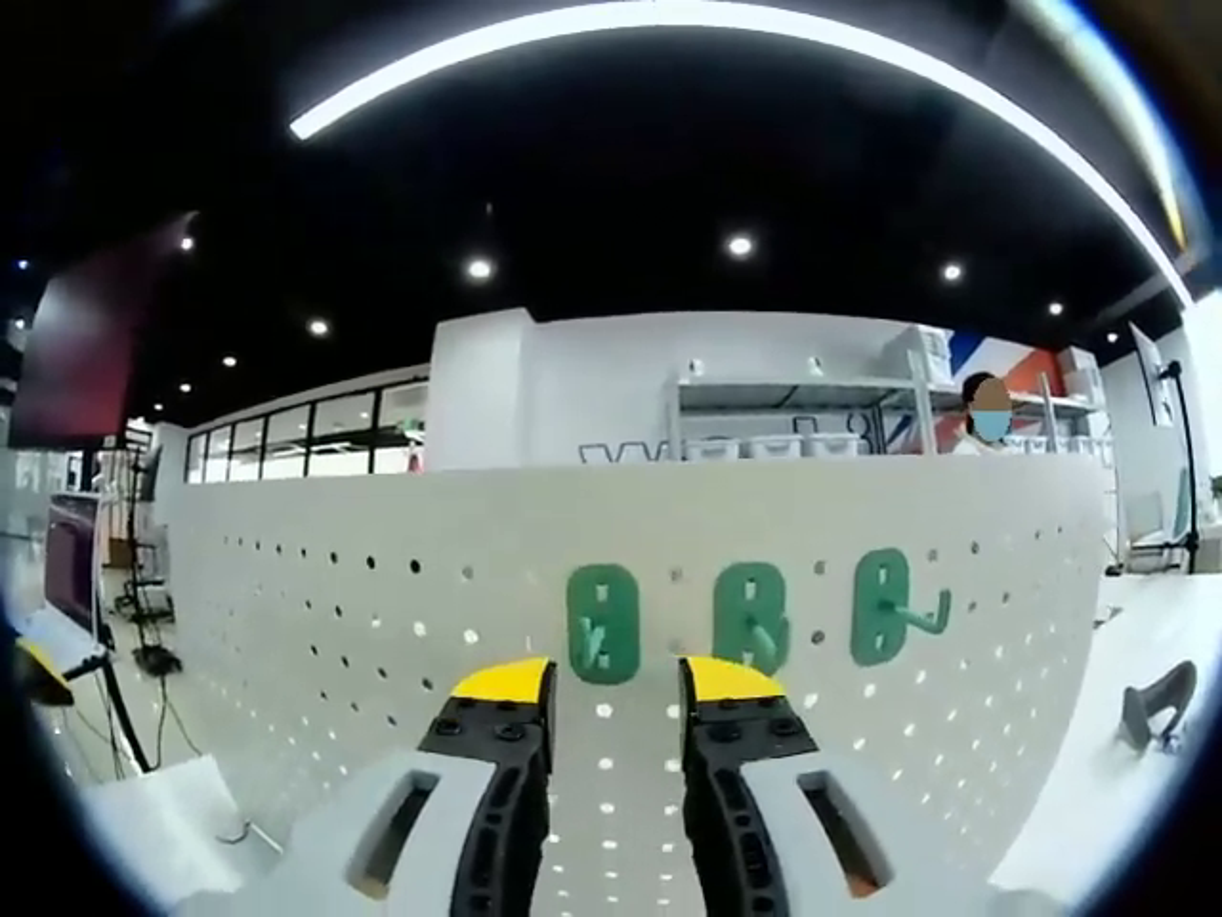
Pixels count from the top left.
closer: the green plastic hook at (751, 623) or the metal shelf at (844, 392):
The green plastic hook.
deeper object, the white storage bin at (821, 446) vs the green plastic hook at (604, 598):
The white storage bin.
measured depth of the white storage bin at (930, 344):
1941 millimeters.
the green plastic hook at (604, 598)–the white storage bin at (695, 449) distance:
1925 millimeters.
